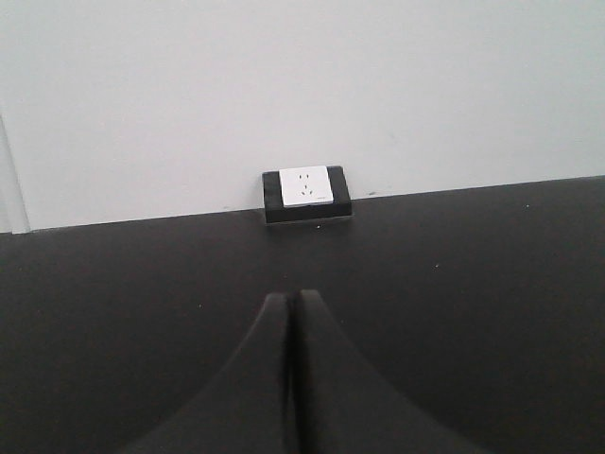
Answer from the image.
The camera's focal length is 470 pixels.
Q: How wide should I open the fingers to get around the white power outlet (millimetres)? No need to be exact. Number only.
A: 84
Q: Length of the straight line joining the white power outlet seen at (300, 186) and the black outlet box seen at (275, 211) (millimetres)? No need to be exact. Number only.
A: 65
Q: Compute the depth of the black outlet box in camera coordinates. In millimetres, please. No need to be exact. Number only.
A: 776
